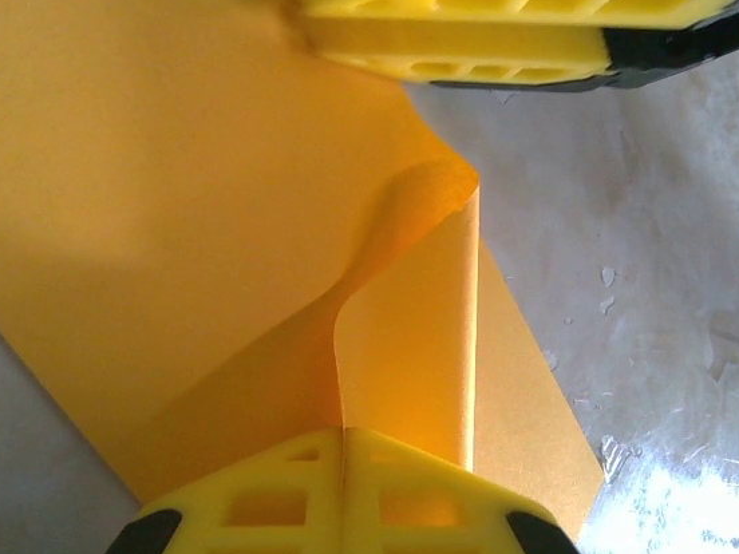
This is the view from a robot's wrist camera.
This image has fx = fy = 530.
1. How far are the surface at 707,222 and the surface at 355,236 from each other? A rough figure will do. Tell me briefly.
About 8 inches, straight-line.
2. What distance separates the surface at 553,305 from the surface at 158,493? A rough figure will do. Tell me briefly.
5 inches
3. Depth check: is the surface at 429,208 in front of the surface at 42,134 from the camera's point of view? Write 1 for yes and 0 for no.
0
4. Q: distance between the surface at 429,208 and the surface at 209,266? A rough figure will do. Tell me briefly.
About 2 inches, straight-line.
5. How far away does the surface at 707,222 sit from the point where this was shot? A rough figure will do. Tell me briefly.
10 inches or so.
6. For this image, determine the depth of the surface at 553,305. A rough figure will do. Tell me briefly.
It's roughly 6 inches from the lens.
